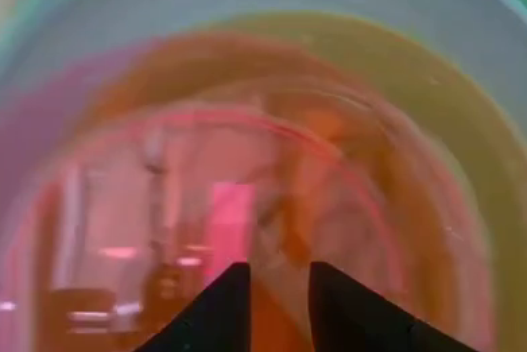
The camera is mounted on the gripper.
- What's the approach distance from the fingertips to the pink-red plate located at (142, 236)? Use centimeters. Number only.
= 3.0
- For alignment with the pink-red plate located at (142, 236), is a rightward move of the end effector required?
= nope
